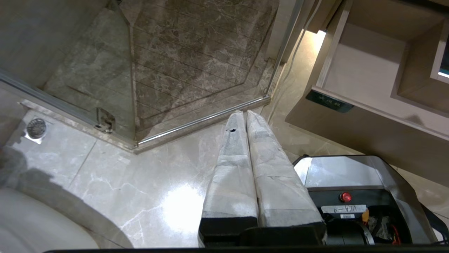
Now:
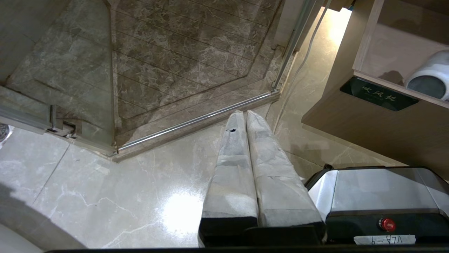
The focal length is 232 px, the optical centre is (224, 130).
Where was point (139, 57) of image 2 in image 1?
[153, 67]
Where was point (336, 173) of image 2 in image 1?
[309, 159]
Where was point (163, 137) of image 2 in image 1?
[175, 134]
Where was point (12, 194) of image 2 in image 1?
[51, 179]
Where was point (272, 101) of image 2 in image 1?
[264, 104]
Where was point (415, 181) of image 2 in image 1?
[367, 165]
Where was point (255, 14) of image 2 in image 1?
[250, 31]
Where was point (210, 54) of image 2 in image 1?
[213, 65]
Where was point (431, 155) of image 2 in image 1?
[377, 145]
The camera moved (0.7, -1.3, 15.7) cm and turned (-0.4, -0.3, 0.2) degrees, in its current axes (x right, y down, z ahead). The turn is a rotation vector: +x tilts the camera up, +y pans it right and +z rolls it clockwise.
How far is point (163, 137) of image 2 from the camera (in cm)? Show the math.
Match in image 1: (175, 134)
Lens distortion: small
Without the rotation = (175, 134) rotated by (0.4, 0.3, -0.2) degrees = (176, 133)
Parallax in x = 176 - 163 = 13 px
Pixels from centre = 176 - 224 = -48 px
Depth = (focal length · move right - pixels from centre · move ahead) / parallax = (232 · 0.7 - (-48) · 15.7) / 13 = (162.4 - (-753.6)) / 13 = 916 / 13 = 70.5 cm
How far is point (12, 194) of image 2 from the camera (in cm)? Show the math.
Match in image 1: (51, 179)
Lens distortion: small
Without the rotation = (51, 179) rotated by (0.4, 0.3, -0.2) degrees = (53, 178)
Parallax in x = 53 - 12 = 41 px
Pixels from centre = 53 - 224 = -171 px
Depth = (focal length · move right - pixels from centre · move ahead) / parallax = (232 · 0.7 - (-171) · 15.7) / 41 = (162.4 - (-2684.7)) / 41 = 2847.1 / 41 = 69.4 cm
